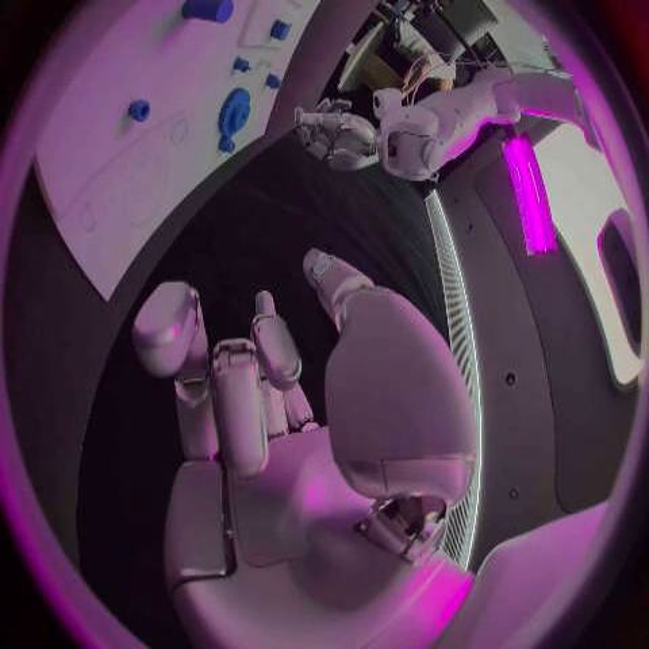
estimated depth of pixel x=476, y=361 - 102 cm
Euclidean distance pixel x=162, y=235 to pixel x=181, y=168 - 9 cm
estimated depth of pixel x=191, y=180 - 18 cm
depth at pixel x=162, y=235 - 19 cm
